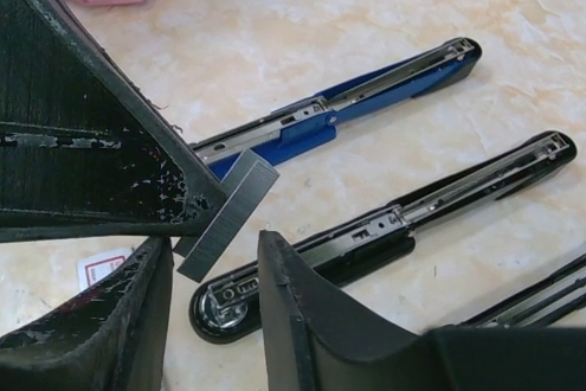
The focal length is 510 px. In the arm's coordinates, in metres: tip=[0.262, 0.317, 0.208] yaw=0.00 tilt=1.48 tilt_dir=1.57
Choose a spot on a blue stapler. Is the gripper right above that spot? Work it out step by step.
Blue stapler: pixel (298, 126)
Spot straight below the gripper: (217, 241)
Gap right in the picture ≈ 0.050 m
Gap up in the picture ≈ 0.175 m
Picture right, in the arm's axes = (cos(yaw), sin(yaw)) = (cos(0.00), sin(0.00)) = (1.000, 0.000)
Picture up, in the arm's axes = (-sin(yaw), cos(yaw)) = (0.000, 1.000)
Move = gap right · picture right + gap up · picture up = 0.050 · (1.000, 0.000) + 0.175 · (0.000, 1.000) = (0.050, 0.175) m
Goal = tip + move = (0.262, 0.317) + (0.050, 0.175) = (0.312, 0.492) m
Distance to move = √(0.050² + 0.175²) = 0.182 m
Lined up (within 0.02 m)? 0.182 ≥ 0.02, so no
